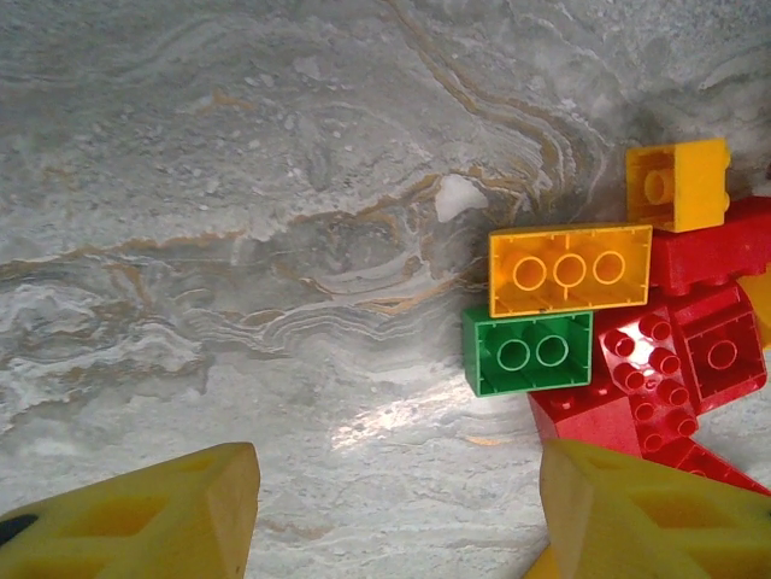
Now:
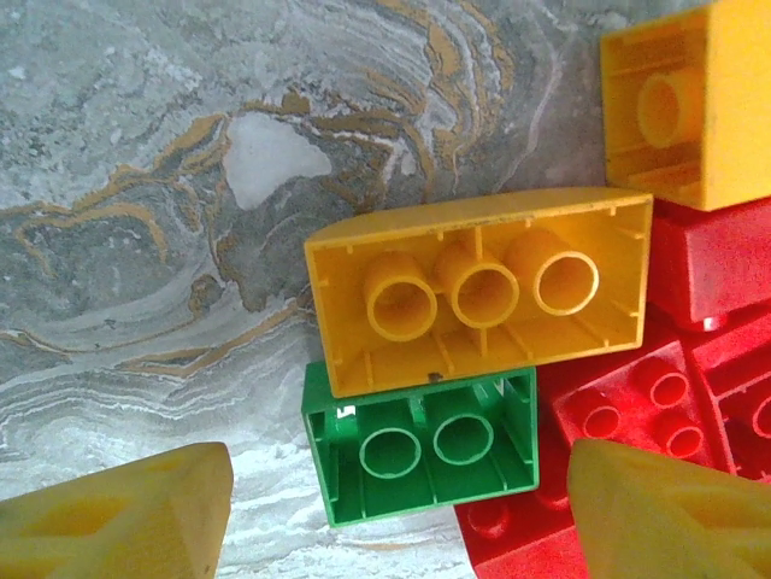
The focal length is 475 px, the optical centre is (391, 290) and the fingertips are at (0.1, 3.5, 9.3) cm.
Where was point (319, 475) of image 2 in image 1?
[476, 364]
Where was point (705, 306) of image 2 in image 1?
[677, 281]
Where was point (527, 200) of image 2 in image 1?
[589, 225]
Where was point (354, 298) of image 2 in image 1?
[507, 266]
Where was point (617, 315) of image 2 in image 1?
[634, 286]
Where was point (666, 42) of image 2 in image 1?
[658, 156]
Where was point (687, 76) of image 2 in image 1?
[667, 172]
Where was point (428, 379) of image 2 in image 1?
[539, 311]
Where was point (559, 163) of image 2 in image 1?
[602, 210]
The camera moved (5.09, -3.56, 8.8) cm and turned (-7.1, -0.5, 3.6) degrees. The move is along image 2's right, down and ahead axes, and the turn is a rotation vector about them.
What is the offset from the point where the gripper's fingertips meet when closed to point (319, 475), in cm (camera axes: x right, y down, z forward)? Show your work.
Same point in image 1: (476, 364)
Lens distortion: small
With the camera's turn undone = (476, 364) rotated by (7.1, 0.5, -3.6) degrees = (482, 299)
Shift in y = 299 − 475 = -176 px
Pixels from centre = 299 − 290 = 9 px
Depth = (focal length × move down − pixels from centre × move ahead) ÷ shift = (475 × (-3.56) − 9 × 8.8) ÷ (-176) = (-1691 − 79.2) ÷ (-176) = -1770.2 ÷ (-176) = 10.1 cm
Right of the camera = (x − centre x) × depth ÷ focal length = (319 − 391) × 10.1 ÷ 475 = -1.5 cm
Down from the camera = (y − centre y) × depth ÷ focal length = (475 − 290) × 10.1 ÷ 475 = 3.9 cm
From the fingertips = (right, down, depth) − fingertips = (-1.5, 3.9, 10.1) − (0.1, 3.5, 9.3) = (-1.6, 0.4, 0.8) cm
Between the fingers? maybe
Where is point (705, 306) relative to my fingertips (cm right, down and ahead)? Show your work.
Same point in image 1: (677, 281)
Lens distortion: small
With the camera's turn undone = (677, 281) rotated by (7.1, 0.5, -3.6) degrees = (683, 203)
Shift in y = 203 − 306 = -103 px
Pixels from centre = 203 − 290 = -87 px
Depth = (focal length × move down − pixels from centre × move ahead) ÷ shift = (475 × (-3.56) − (-87) × 8.8) ÷ (-103) = (-1691 − (-765.6)) ÷ (-103) = -925.4 ÷ (-103) = 9.0 cm
Right of the camera = (x − centre x) × depth ÷ focal length = (705 − 391) × 9.0 ÷ 475 = 5.9 cm
Down from the camera = (y − centre y) × depth ÷ focal length = (306 − 290) × 9.0 ÷ 475 = 0.3 cm
From the fingertips = (right, down, depth) − fingertips = (5.9, 0.3, 9.0) − (0.1, 3.5, 9.3) = (5.8, -3.2, -0.3) cm
Between the fingers? no
